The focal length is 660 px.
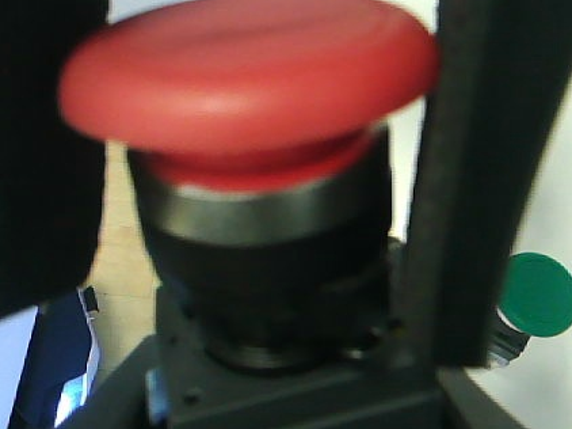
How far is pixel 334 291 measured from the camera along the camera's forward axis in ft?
0.25

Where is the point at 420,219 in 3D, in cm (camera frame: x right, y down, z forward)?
(1.3, 0.0, 6.6)

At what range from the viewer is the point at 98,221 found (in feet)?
0.26

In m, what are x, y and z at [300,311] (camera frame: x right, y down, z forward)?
(0.002, 0.011, 0.076)

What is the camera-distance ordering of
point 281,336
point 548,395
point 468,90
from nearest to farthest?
point 468,90, point 281,336, point 548,395

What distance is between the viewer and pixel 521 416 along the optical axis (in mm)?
342

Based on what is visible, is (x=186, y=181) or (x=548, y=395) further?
(x=548, y=395)

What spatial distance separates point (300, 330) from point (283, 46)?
0.04 m

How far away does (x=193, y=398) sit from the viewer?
0.275 feet

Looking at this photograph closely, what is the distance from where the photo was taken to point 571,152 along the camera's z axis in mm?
404

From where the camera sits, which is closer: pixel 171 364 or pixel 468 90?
pixel 468 90

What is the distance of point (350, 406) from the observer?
8.3 centimetres

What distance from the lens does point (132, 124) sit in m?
0.06

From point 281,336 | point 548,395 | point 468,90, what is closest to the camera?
point 468,90

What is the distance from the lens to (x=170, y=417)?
0.270 ft

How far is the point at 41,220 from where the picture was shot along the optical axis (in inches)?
2.69

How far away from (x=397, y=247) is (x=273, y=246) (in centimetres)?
2.6

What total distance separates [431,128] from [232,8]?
27 mm

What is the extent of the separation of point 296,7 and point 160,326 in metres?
0.05

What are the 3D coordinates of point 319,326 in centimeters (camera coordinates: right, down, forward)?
(0.4, 1.3, 8.0)
